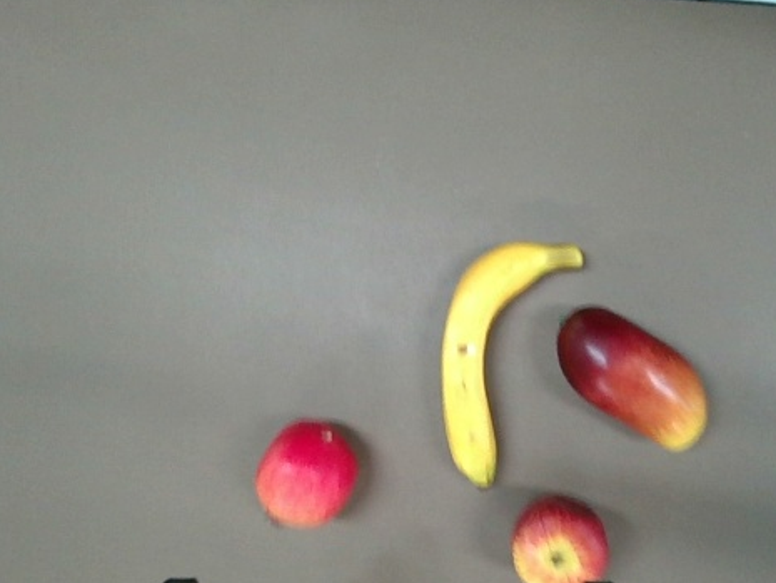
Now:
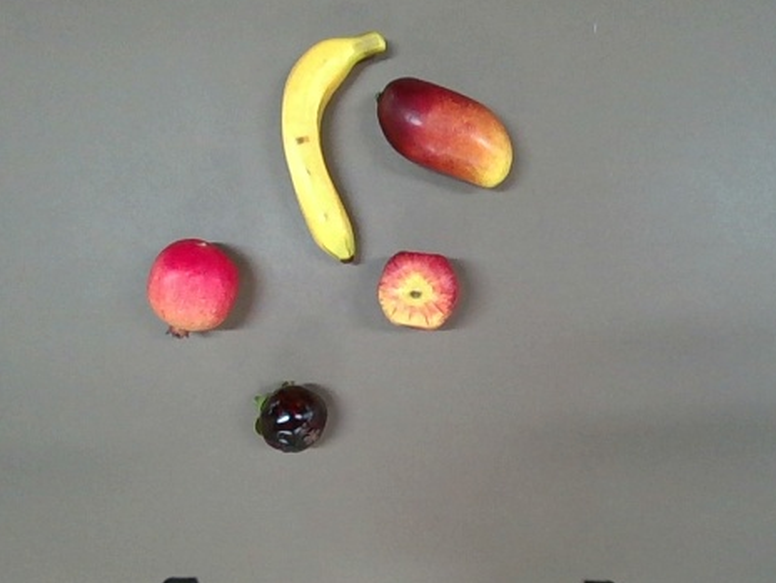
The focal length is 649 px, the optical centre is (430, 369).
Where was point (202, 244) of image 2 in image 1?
[328, 434]
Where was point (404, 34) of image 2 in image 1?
[605, 248]
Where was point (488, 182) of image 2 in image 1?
[670, 445]
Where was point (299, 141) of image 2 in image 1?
[461, 349]
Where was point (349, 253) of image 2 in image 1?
[488, 481]
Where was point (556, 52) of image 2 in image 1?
out of view
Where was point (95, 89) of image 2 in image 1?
[256, 236]
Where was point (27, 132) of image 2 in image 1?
[176, 264]
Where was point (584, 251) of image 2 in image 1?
[765, 538]
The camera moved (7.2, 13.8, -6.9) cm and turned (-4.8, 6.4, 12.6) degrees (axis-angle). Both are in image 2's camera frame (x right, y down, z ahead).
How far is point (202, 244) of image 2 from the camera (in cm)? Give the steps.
Match in image 1: (328, 434)
Lens distortion: small
Without the rotation = (328, 434) rotated by (4.8, -6.4, -12.6) degrees = (265, 410)
Shift in y = 410 - 244 = 166 px
Pixels from centre = 410 - 369 = 41 px
Depth = (focal length * move down - pixels from centre * move ahead) / shift = (649 * 13.8 - 41 * (-6.9)) / 166 = (8956.2 - (-282.9)) / 166 = 9239.1 / 166 = 55.7 cm
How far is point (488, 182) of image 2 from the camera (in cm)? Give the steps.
Match in image 1: (670, 445)
Lens distortion: small
Without the rotation = (670, 445) rotated by (4.8, -6.4, -12.6) degrees = (595, 345)
Shift in y = 345 - 182 = 163 px
Pixels from centre = 345 - 369 = -24 px
Depth = (focal length * move down - pixels from centre * move ahead) / shift = (649 * 13.8 - (-24) * (-6.9)) / 163 = (8956.2 - 165.6) / 163 = 8790.6 / 163 = 53.9 cm
